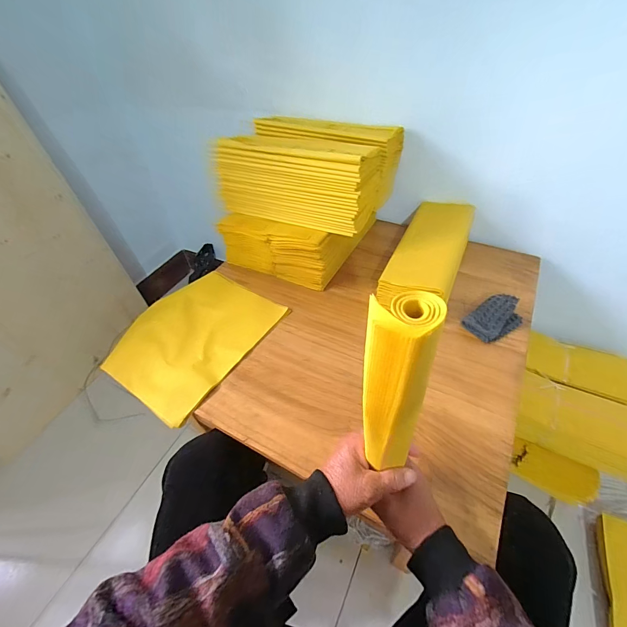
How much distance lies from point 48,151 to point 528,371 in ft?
4.563

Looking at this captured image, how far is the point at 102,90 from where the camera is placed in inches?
38.04

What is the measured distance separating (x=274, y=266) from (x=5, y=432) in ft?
2.900

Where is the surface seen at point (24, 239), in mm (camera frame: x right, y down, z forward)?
(-765, -196, 857)

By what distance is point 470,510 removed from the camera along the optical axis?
1.357 ft

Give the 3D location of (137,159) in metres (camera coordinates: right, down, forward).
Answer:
(-0.607, -0.532, 1.117)

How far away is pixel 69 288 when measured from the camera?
3.129ft

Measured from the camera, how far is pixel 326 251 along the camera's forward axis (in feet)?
2.134

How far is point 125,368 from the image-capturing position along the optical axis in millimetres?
589

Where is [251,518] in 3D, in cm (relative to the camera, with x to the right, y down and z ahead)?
(-5.7, 18.8, 29.8)

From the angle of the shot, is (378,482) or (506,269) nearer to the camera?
(378,482)

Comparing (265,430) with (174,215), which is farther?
(174,215)

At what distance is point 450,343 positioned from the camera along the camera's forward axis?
0.589m

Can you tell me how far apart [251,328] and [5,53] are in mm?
896

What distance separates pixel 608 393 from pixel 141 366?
1.019 meters

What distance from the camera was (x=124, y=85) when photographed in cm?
99.5

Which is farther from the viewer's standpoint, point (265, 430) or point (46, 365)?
point (46, 365)

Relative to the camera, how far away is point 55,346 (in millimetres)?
957

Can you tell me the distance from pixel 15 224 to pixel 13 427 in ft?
1.810

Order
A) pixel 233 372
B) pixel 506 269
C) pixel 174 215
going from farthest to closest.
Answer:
pixel 174 215 → pixel 506 269 → pixel 233 372

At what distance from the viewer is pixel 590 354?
0.797 metres

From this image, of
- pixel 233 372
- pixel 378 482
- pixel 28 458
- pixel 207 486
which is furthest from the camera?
pixel 28 458

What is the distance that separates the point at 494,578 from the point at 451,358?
1.057 ft
